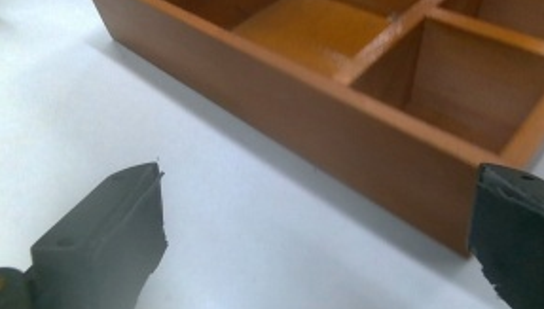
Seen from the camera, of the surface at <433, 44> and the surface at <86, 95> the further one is the surface at <86, 95>.
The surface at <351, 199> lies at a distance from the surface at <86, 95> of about 173 millimetres.
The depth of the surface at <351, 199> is 177 millimetres.
